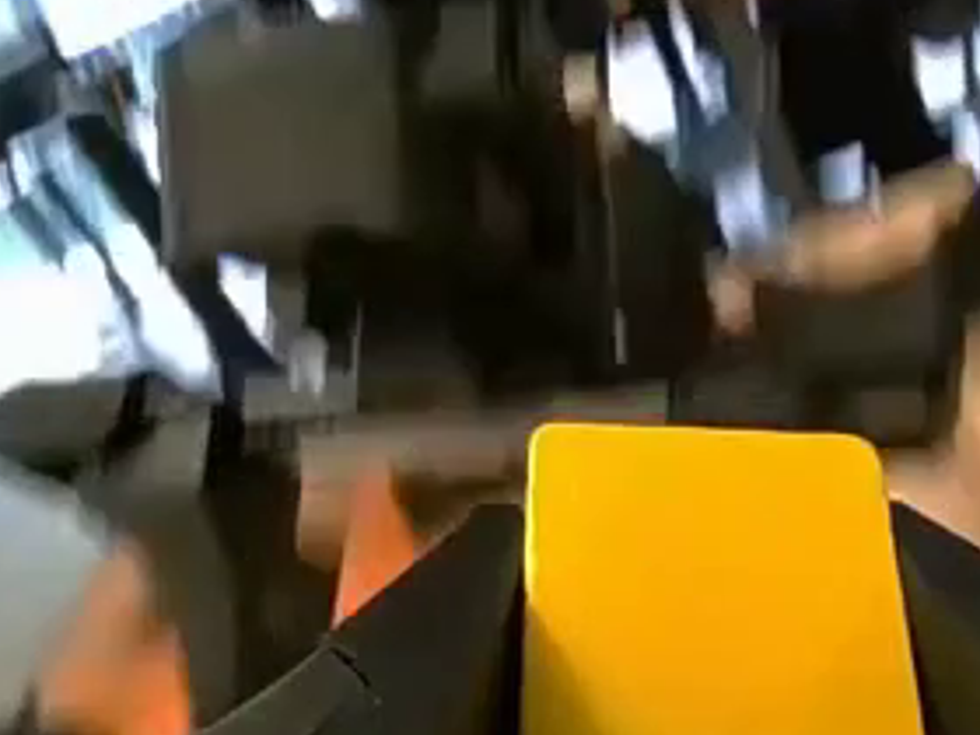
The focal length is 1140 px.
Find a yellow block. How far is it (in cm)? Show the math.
Pixel: (715, 684)
Opposite edges: (523, 677), (911, 677)
Apparent span = 911 - 523 = 388 px
Physical span ≈ 2.9 cm
Depth = focal length × physical span / apparent span = 1140 × 2.9 / 388 = 8.5 cm
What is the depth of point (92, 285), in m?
4.161
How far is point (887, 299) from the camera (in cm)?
18.7
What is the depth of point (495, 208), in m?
0.169
